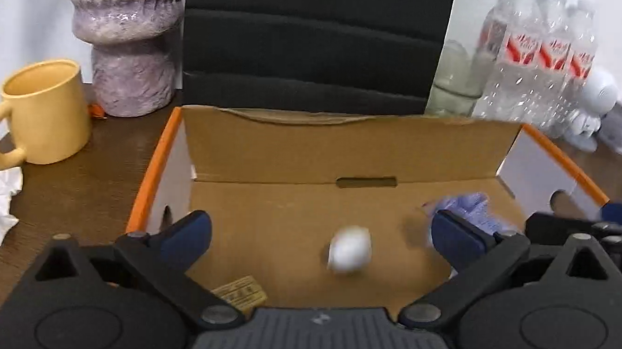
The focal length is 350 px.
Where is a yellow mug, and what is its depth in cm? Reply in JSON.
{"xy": [41, 114], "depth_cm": 23.7}
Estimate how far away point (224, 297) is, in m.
0.179
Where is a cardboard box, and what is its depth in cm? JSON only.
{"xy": [156, 169], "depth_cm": 18.1}
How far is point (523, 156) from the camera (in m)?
0.309
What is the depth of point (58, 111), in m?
0.252
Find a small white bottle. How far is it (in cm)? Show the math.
Location: (350, 250)
Endpoints: (328, 248), (371, 251)
Size in pixels = √((371 - 328)² + (251 - 248)²) = 43 px
True size ≈ 2.9 cm
Distance = focal length · true size / size in pixels = 350 · 2.9 / 43 = 23.6 cm
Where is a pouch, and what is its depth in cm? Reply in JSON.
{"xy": [468, 206], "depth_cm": 21.7}
